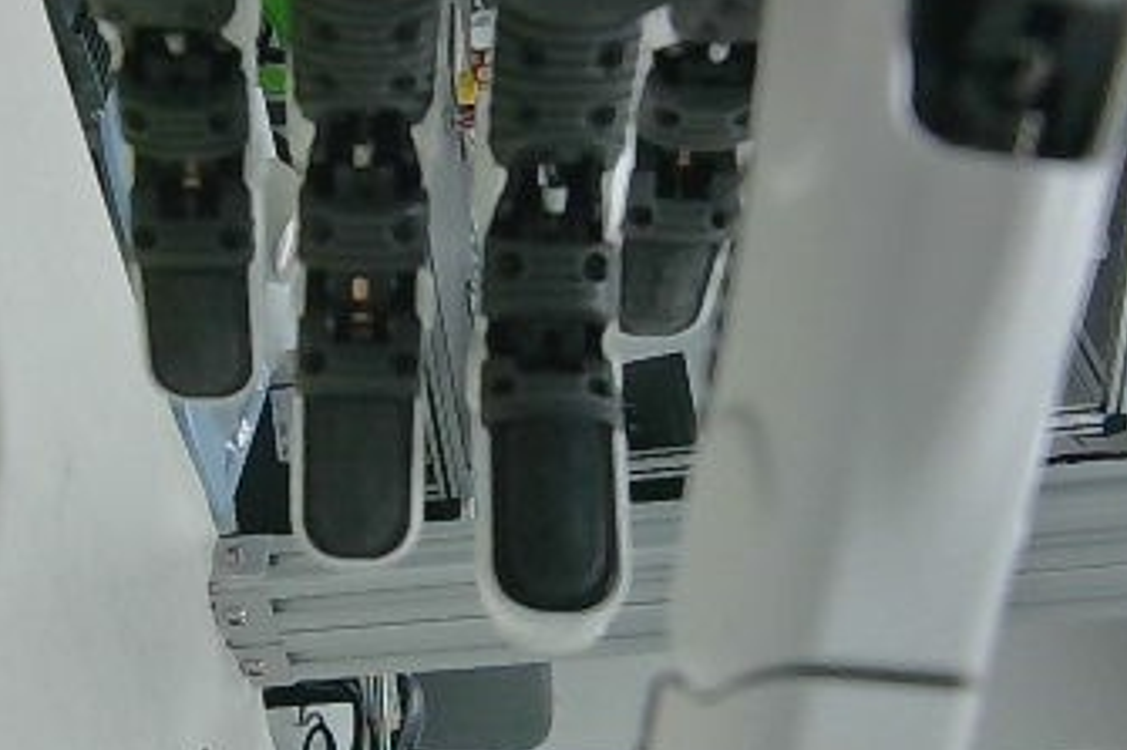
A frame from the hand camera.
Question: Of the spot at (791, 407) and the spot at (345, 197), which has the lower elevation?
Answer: The spot at (345, 197) is lower.

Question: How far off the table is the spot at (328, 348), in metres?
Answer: It's 0.140 m up.

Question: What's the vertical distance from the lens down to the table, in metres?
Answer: It's 0.173 m up.

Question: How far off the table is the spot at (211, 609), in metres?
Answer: It's 0.000 m up.

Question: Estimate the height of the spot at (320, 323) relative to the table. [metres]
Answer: It's 0.139 m up.

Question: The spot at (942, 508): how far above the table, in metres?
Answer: It's 0.190 m up.

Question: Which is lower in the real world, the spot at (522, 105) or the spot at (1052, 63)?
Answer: The spot at (522, 105) is lower.

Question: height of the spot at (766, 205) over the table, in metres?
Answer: It's 0.183 m up.

